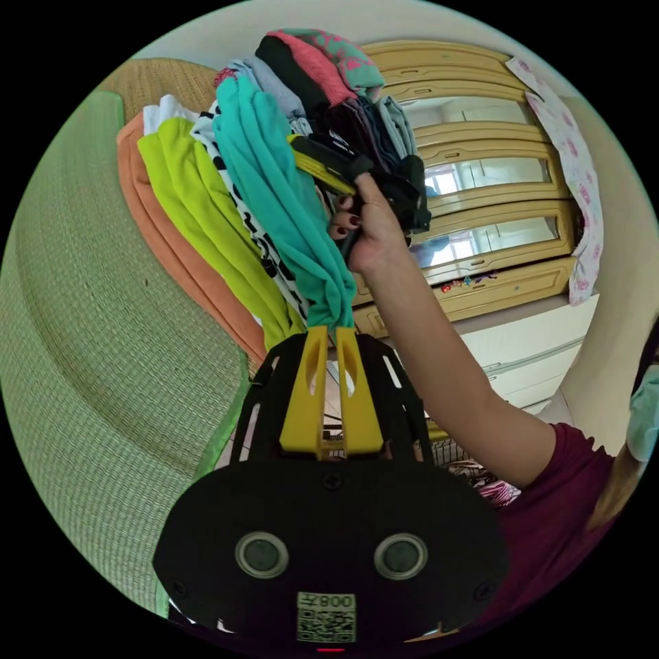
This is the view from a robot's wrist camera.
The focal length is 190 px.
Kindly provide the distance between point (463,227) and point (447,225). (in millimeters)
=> Straight line: 128 mm.
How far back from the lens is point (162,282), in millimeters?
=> 258 mm.
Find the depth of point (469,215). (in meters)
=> Estimated at 1.075 m.
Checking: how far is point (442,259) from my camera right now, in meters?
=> The camera is 1.334 m from point (442,259).
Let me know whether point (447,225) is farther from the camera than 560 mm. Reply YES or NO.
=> YES
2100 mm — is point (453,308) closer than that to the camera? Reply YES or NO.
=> YES
